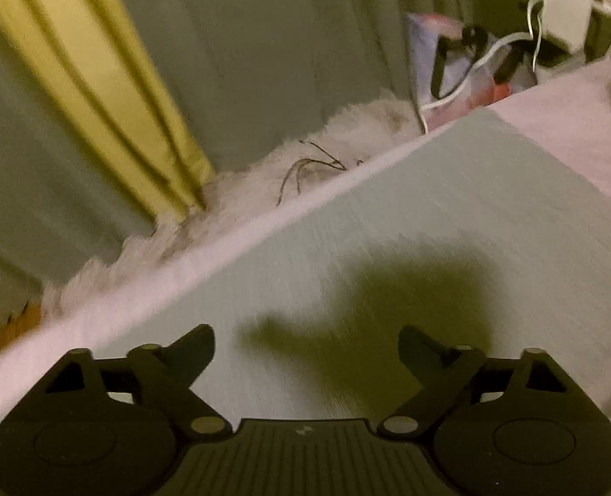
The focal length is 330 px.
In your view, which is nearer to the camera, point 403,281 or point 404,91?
point 403,281

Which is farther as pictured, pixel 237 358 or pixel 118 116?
pixel 118 116

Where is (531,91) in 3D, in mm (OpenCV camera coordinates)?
(283, -197, 296)

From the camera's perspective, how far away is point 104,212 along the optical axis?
30.45 inches

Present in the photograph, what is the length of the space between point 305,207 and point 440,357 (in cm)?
21.4

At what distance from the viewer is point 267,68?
68.9 cm

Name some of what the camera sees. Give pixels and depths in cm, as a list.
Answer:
- white fluffy rug (230, 205): 89.4 cm

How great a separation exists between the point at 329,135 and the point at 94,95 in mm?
653

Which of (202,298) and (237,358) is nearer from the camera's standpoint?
(237,358)

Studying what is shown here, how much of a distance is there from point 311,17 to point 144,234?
0.77m

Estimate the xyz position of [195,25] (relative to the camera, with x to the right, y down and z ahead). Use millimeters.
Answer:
(-232, -471, 536)

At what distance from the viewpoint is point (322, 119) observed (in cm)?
87.0

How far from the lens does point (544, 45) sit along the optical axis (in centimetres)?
48.1

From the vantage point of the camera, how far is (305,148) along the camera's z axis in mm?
920

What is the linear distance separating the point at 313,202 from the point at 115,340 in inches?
9.39

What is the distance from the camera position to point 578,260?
178 mm

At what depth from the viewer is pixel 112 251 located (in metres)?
0.88

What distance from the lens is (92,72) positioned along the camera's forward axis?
488 mm
